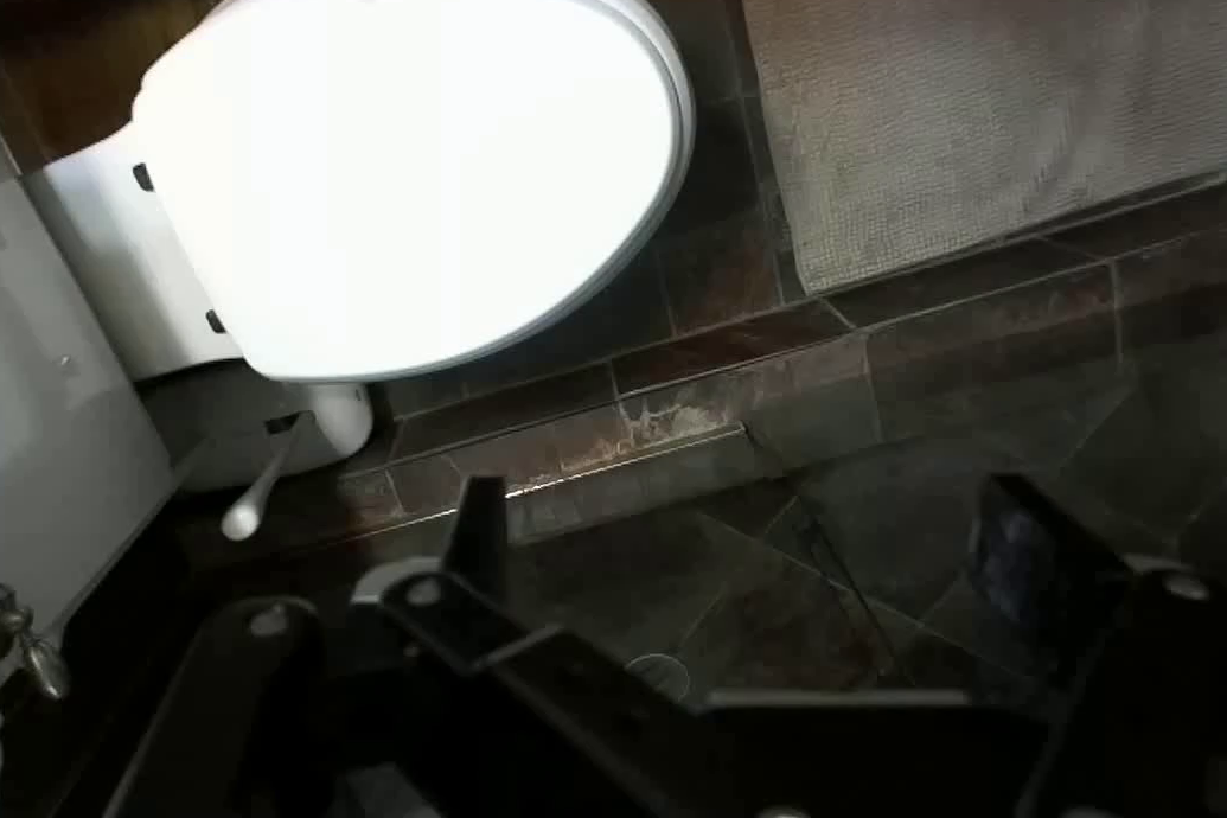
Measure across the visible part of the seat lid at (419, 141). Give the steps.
Physical size ~ 42.6 cm
Edges: (190, 260), (638, 28)
Apparent size = sqrt((638 - 190)**2 + (260 - 28)**2) = 505 px
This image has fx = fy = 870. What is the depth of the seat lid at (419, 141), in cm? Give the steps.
Distance from the camera = focal length * physical size / apparent size = 870 * 42.6 / 505 = 73.4 cm
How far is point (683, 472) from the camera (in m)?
1.12
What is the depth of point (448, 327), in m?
0.78
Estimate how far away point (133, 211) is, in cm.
78.7
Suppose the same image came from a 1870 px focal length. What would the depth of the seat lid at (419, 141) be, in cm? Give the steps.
Distance from the camera = focal length * physical size / apparent size = 1870 * 42.6 / 505 = 157.7 cm
